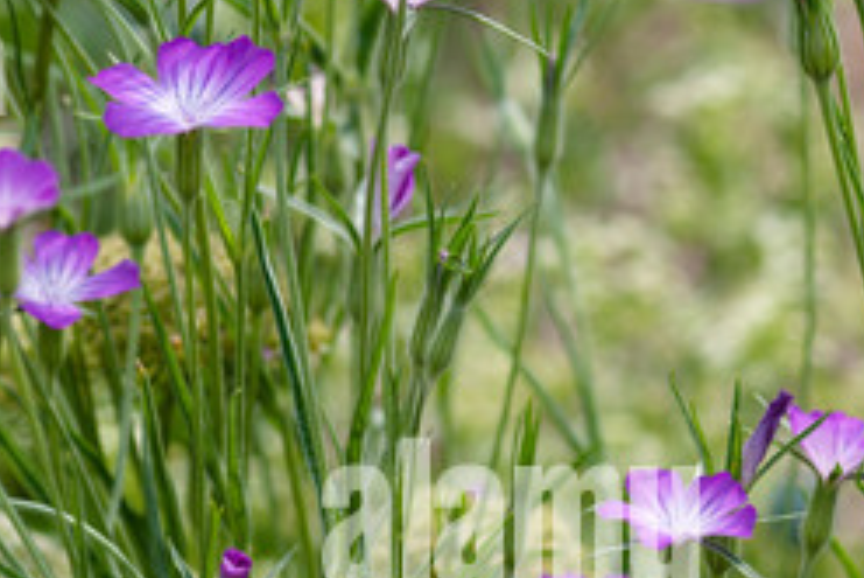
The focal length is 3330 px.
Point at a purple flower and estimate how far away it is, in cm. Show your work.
Pixel: (190, 89)
Edges: (92, 85), (271, 71)
Size in the image = √((271 − 92)² + (85 − 71)²) = 180 px
Physical size ≈ 5.0 cm
Depth = focal length × physical size / size in the image = 3330 × 5.0 / 180 = 92.5 cm
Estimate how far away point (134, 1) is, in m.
0.988
